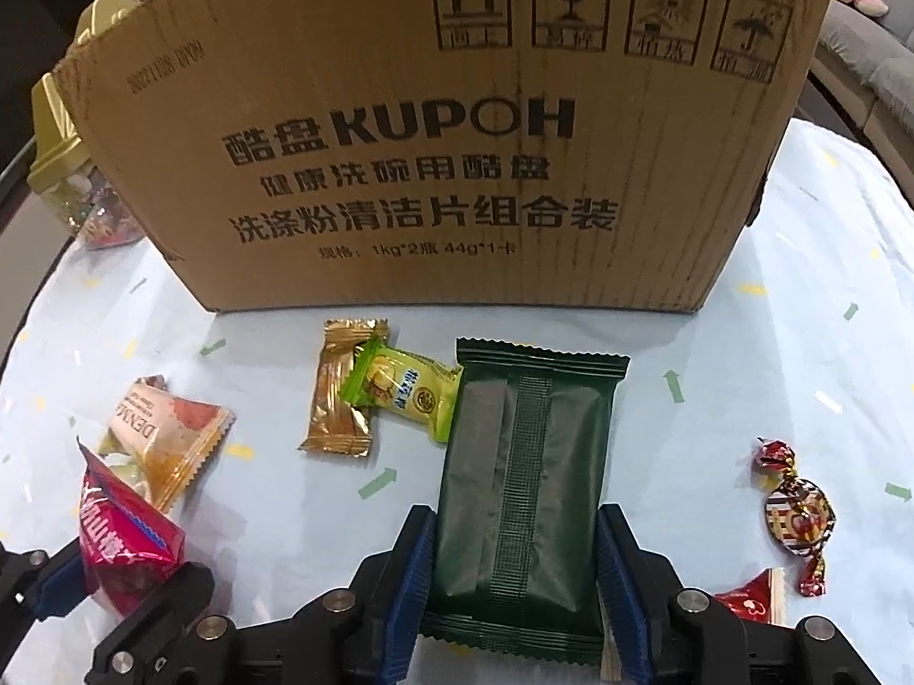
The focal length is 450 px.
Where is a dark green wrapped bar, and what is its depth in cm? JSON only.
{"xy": [527, 477], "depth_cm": 11.9}
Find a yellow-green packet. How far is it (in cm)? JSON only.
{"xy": [404, 390], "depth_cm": 14.9}
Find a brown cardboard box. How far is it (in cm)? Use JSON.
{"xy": [436, 137], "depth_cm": 10.4}
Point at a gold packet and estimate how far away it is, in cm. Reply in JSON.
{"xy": [342, 398], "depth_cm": 15.1}
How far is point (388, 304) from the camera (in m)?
0.180
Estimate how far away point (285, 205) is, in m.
0.124
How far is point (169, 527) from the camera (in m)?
0.095
